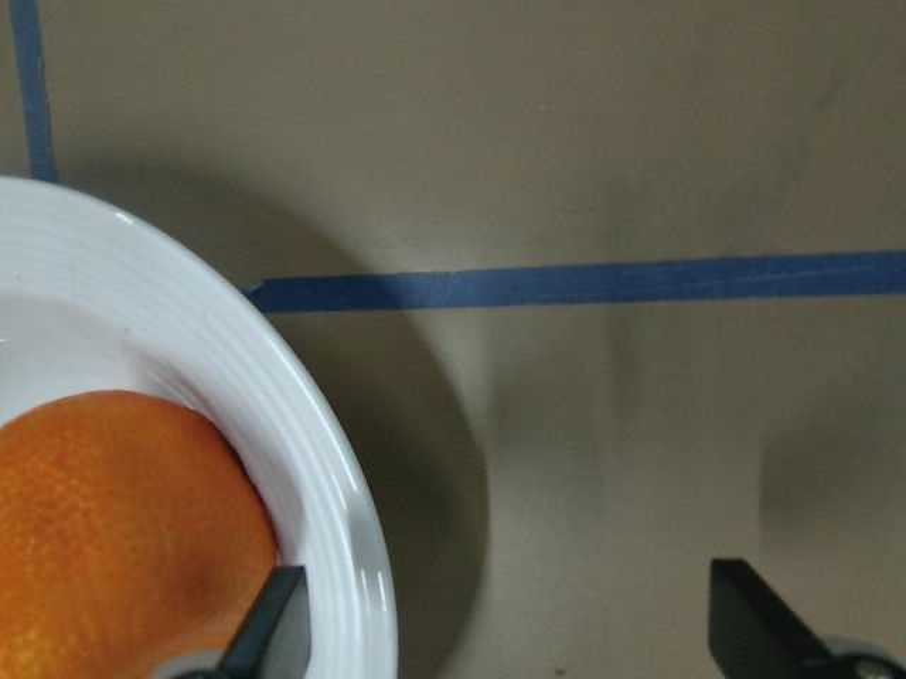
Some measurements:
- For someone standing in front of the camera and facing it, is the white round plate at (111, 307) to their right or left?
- Right
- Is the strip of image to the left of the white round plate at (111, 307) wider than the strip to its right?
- No
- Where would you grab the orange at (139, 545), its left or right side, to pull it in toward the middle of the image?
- Right
